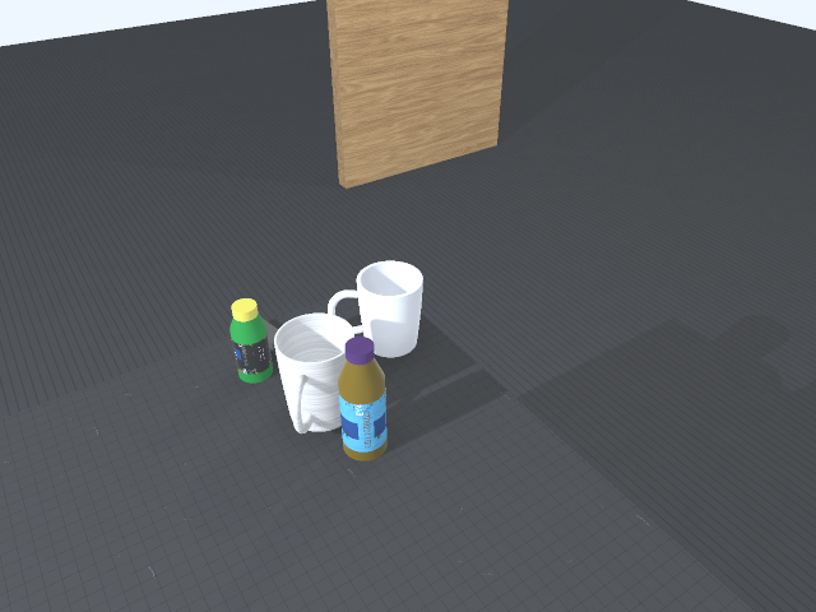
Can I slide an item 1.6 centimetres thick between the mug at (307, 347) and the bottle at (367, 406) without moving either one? no
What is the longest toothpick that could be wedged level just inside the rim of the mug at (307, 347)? 8.5 centimetres
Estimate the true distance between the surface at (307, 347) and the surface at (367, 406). 14.4 centimetres
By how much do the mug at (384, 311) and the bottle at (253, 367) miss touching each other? 8.3 centimetres
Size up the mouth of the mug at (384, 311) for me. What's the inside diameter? 7.5 centimetres
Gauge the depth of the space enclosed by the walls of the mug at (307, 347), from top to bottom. 10.7 centimetres
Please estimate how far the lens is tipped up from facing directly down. 54 deg
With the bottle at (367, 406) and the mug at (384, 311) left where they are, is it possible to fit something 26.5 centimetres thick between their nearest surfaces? no
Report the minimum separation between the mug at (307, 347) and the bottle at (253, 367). 4.8 centimetres
